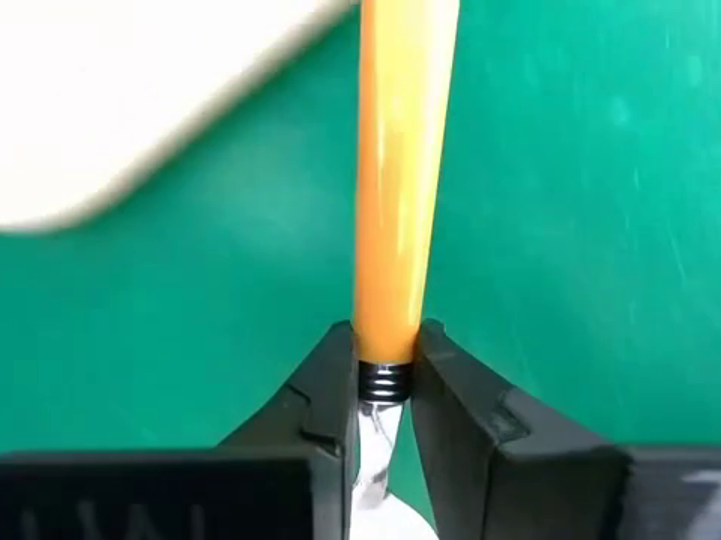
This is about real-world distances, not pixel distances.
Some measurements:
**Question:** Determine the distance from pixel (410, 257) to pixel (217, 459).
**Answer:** 5.6 centimeters

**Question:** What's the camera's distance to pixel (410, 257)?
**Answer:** Around 8.4 centimeters.

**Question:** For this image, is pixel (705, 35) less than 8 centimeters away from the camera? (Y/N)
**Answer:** N

